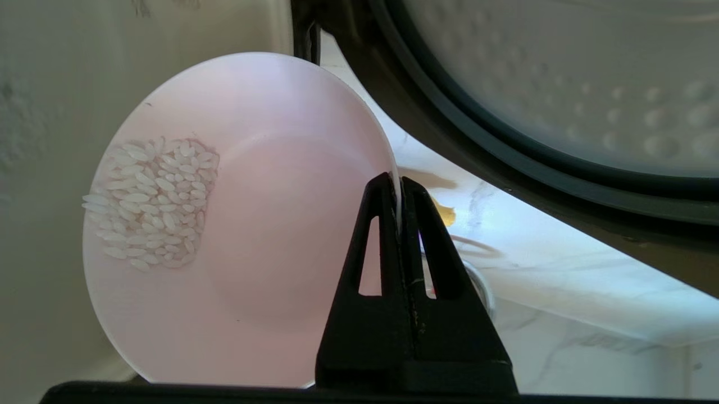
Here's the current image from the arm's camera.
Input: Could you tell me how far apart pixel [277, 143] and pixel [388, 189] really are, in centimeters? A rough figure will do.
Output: 7 centimeters.
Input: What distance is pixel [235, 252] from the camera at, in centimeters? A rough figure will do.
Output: 17 centimeters.
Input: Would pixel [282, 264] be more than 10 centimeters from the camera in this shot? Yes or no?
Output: Yes.
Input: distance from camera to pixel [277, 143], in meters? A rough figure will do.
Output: 0.17 meters.
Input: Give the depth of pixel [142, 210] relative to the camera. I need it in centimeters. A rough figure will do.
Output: 16 centimeters.
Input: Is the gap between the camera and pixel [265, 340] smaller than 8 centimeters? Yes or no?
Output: No.
